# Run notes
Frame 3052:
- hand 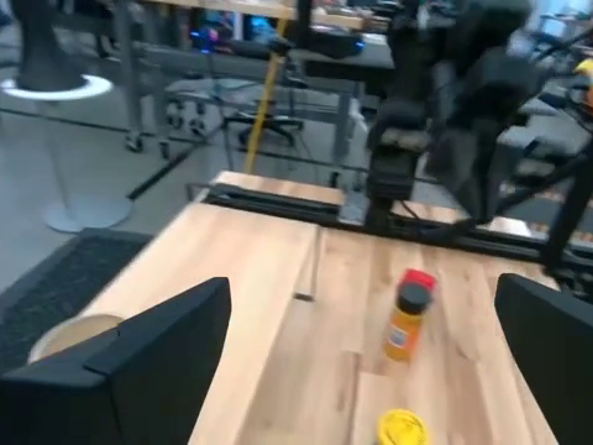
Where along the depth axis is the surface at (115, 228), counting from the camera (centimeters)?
209.4 cm

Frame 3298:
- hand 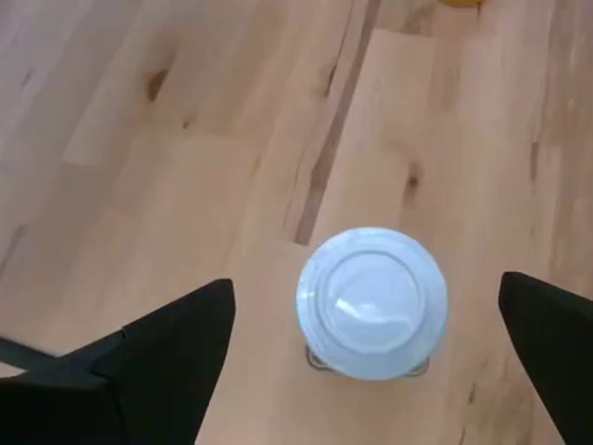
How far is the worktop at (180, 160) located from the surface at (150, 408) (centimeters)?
20.9 cm

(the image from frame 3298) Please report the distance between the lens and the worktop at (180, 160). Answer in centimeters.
26.4 cm

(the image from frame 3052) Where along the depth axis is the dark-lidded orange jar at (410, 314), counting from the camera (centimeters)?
51.9 cm

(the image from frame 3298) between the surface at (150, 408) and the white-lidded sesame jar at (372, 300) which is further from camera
The white-lidded sesame jar at (372, 300)

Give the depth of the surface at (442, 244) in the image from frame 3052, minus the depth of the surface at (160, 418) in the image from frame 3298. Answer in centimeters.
74.7 cm

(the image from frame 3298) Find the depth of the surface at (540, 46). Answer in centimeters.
26.0 cm

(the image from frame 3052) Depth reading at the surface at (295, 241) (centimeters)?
54.8 cm

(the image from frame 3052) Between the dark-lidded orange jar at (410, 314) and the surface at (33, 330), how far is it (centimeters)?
67.6 cm

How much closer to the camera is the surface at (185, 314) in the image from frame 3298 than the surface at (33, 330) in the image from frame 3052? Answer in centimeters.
67.6 cm

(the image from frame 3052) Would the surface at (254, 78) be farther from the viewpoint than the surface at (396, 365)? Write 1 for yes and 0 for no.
1

